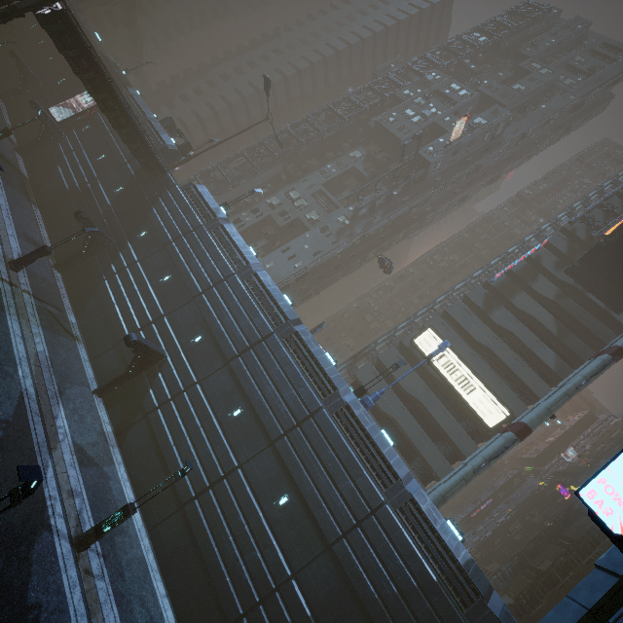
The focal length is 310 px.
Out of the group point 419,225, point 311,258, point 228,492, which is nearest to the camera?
point 228,492

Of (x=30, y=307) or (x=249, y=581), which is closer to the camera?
(x=249, y=581)

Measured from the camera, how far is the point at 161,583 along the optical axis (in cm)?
1614

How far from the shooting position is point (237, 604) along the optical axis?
612 inches

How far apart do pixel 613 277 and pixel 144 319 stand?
4123 cm

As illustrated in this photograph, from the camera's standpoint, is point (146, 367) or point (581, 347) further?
point (581, 347)

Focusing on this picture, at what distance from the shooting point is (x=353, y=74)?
216ft

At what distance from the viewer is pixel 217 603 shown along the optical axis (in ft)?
51.9

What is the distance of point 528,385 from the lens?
2928cm

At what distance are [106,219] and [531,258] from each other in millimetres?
43766

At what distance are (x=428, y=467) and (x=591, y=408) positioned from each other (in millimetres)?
63032

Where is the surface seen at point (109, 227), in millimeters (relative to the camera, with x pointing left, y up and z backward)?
(17832, 7434, -27500)

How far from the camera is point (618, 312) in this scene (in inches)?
1180

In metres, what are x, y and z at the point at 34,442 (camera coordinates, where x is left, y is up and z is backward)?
(12.68, -5.99, -14.26)

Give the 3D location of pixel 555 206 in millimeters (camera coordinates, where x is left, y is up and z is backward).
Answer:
(-53182, 22823, -67938)

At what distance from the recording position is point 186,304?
77.3ft

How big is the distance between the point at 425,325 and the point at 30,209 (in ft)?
127

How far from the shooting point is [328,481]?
17.4 meters

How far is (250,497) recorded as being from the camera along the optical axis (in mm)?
17438

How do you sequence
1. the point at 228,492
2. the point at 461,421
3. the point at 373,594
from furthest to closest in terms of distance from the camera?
the point at 461,421 → the point at 228,492 → the point at 373,594

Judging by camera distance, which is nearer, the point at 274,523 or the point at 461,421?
the point at 274,523

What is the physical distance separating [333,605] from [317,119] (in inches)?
2187

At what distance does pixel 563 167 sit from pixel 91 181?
304 ft
